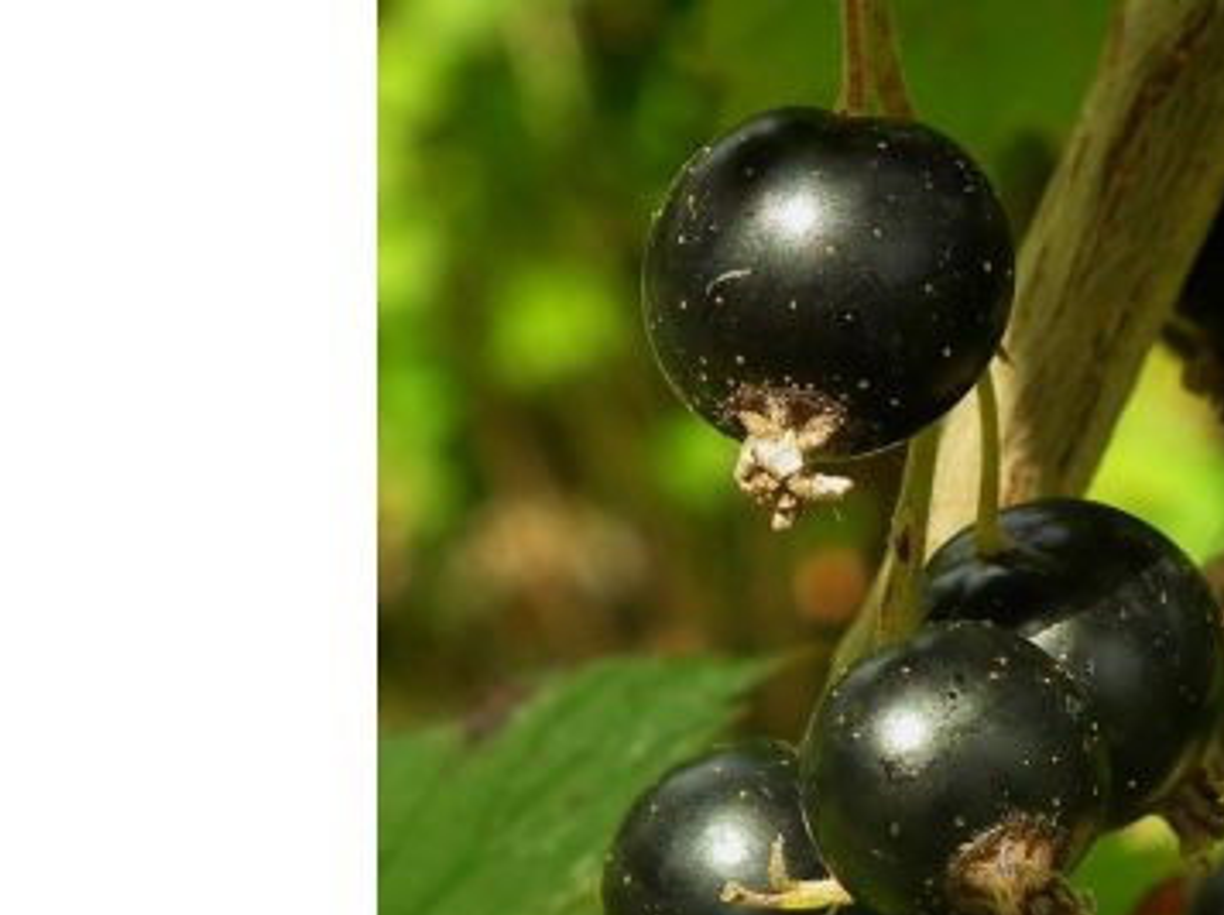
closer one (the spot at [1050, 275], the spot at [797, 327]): spot at [797, 327]
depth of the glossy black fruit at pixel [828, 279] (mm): 120
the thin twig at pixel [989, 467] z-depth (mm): 127
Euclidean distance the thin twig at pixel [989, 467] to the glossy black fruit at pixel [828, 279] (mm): 10
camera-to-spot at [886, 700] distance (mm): 119
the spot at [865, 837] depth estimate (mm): 119
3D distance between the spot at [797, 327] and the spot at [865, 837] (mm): 15
